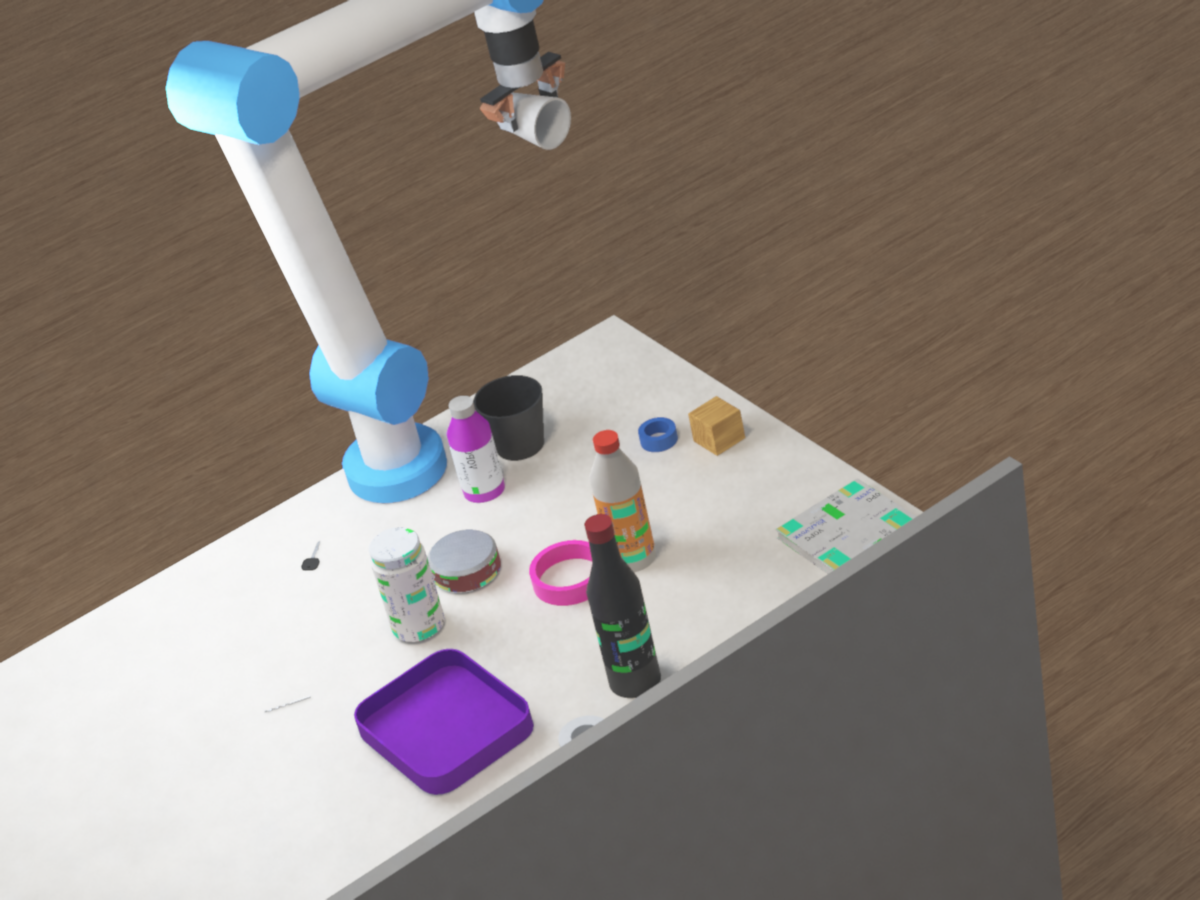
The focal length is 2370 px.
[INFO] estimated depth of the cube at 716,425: 292 centimetres
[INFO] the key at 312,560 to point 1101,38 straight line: 281 centimetres
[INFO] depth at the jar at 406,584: 271 centimetres
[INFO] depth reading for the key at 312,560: 293 centimetres
